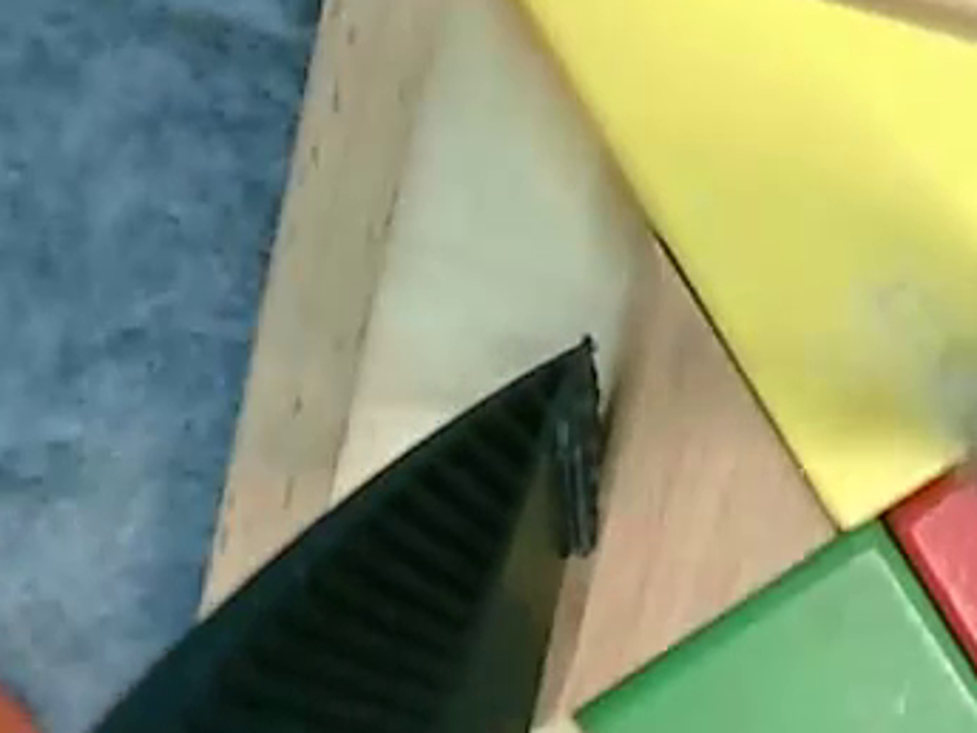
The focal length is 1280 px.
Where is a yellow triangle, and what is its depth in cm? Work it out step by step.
Position in the image: (879, 194)
Edge pixels: (815, 483), (942, 32)
Span in pixels = √((942 − 815)² + (483 − 32)²) = 469 px
Physical span ≈ 4.5 cm
Distance = focal length × physical span ÷ span in pixels = 1280 × 4.5 ÷ 469 = 12.3 cm
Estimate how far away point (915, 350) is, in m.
0.123
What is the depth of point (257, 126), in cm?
11.9
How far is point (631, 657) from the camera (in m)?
0.127
